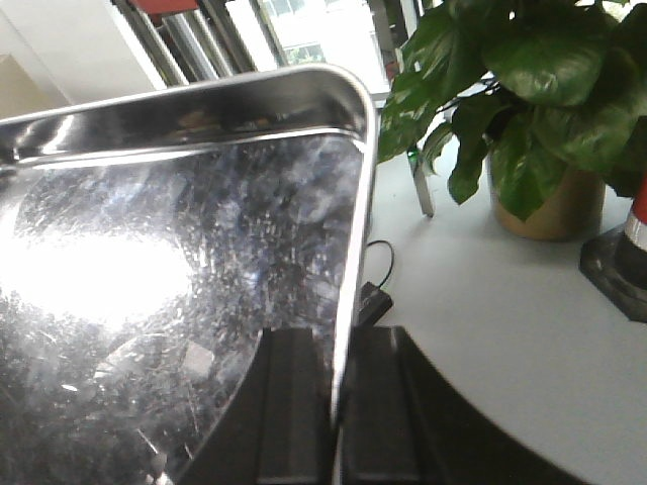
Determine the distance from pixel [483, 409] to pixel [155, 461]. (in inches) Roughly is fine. 44 inches.
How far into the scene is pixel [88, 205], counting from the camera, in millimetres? 260 millimetres.
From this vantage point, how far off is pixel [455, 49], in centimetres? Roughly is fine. 105 centimetres.
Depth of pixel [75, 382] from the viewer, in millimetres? 182 millimetres.
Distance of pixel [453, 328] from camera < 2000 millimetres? Yes.
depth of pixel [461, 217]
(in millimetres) 1514 millimetres.
